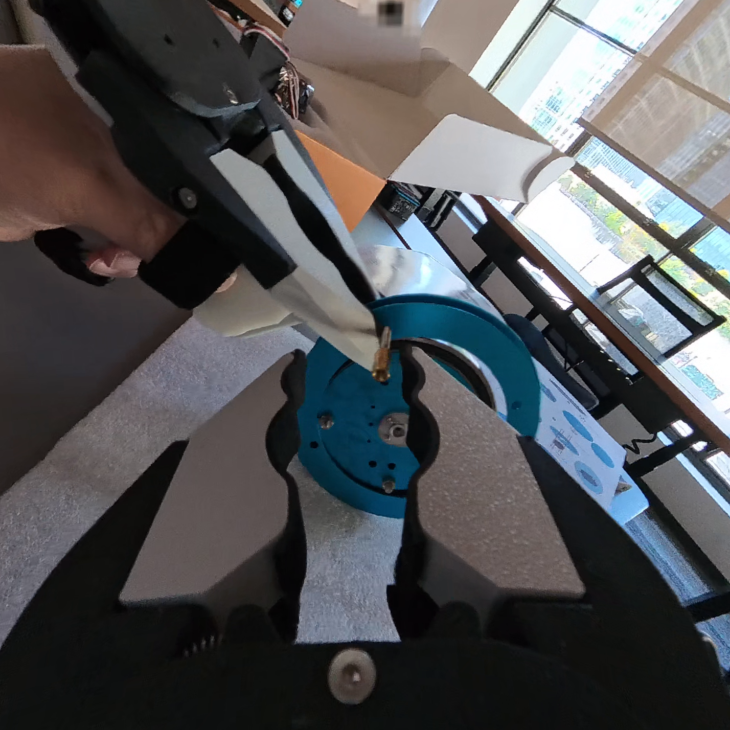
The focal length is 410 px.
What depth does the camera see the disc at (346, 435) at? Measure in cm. 20 cm
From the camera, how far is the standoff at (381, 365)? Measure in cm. 15 cm
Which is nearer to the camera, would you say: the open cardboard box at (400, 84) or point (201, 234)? Point (201, 234)
